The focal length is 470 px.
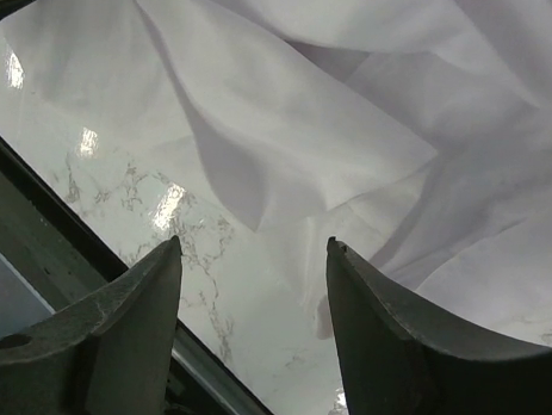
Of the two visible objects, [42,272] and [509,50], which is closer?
[509,50]

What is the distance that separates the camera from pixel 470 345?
0.071 m

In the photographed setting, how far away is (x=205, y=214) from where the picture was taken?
0.997 feet

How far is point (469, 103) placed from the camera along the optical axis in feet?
0.629

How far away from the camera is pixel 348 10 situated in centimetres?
16.7

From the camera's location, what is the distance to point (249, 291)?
0.317 meters

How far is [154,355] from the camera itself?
0.111m

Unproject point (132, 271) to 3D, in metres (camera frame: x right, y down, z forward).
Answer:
(-0.036, 0.016, 0.118)

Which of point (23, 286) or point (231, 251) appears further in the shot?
point (23, 286)

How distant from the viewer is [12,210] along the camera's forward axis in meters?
0.433

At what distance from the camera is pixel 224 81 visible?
206mm

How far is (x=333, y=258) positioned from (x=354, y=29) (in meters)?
0.088

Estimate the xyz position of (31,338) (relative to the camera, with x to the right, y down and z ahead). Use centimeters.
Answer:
(-4.1, 2.2, 7.6)

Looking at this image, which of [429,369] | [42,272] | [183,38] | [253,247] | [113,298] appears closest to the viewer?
[429,369]

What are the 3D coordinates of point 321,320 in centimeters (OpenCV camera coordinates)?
(2.7, 6.8, 28.5)

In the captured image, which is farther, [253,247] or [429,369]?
[253,247]

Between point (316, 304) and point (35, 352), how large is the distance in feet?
0.736

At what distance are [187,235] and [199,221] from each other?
0.065 feet

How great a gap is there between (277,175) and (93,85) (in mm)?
142

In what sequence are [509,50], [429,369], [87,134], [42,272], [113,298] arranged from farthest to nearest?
[42,272], [87,134], [509,50], [113,298], [429,369]

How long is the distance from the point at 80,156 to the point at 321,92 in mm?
226

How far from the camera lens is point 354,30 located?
0.171 metres

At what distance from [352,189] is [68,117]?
0.224 metres
